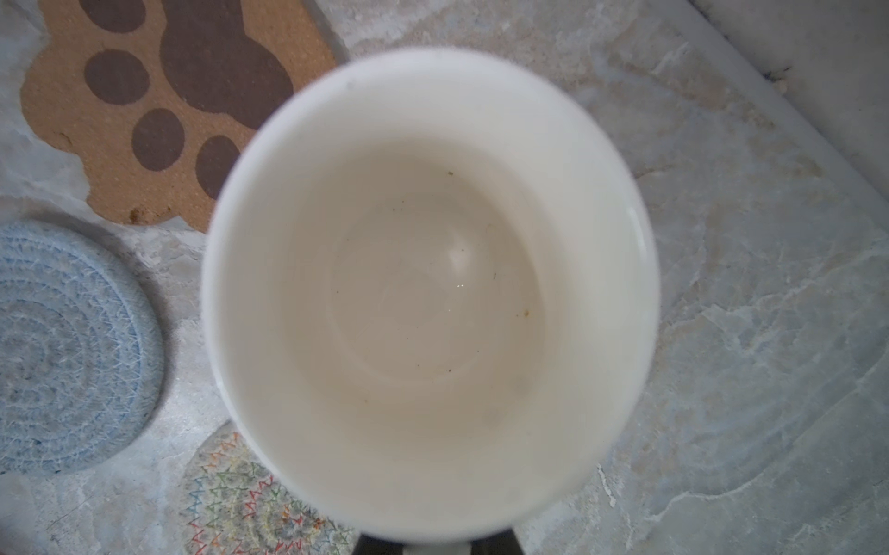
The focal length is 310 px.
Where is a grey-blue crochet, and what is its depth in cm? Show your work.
Location: (81, 343)
Opposite edges: (81, 236), (81, 468)
Span in the image = 468 − 236 = 232 px
Actual span ≈ 10.2 cm
Distance = focal length × actual span ÷ span in the image = 310 × 10.2 ÷ 232 = 13.6 cm
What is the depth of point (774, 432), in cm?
17.4
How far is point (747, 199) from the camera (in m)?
0.158
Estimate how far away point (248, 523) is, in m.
0.157
